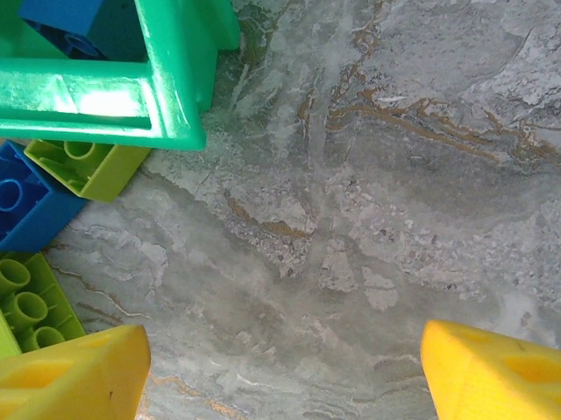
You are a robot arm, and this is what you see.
Question: Checking: how far is pixel (224, 367) from pixel (93, 328)? Measure in cm. A rough figure will do. Leave out the unit.
Answer: 6

Question: Quick one: depth of pixel (255, 258)? Measure in cm. A rough figure will do. Leave out the unit.
Answer: 14

Question: Report the point-to-point distance between pixel (297, 370) and pixel (356, 208). Measure in cm. A rough figure will do. Leave out the unit.
Answer: 7

Question: what depth is pixel (224, 367) at
Measure in cm. A rough figure will do. Leave out the unit.
Answer: 13

Question: pixel (534, 238) further than 7cm from cam
Answer: Yes.

